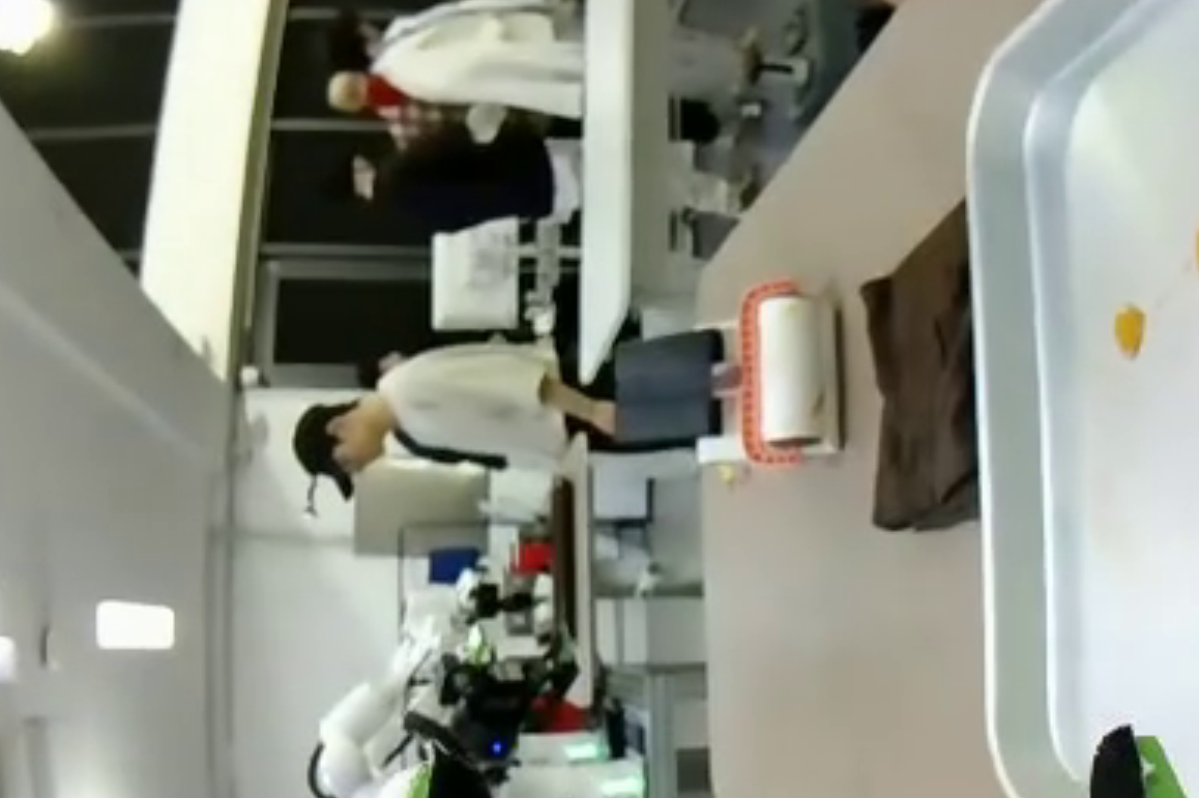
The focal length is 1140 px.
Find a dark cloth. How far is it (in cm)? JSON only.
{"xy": [917, 305], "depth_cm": 66.0}
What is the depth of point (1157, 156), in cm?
43.7
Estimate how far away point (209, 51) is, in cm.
505.0
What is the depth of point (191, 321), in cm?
502.3
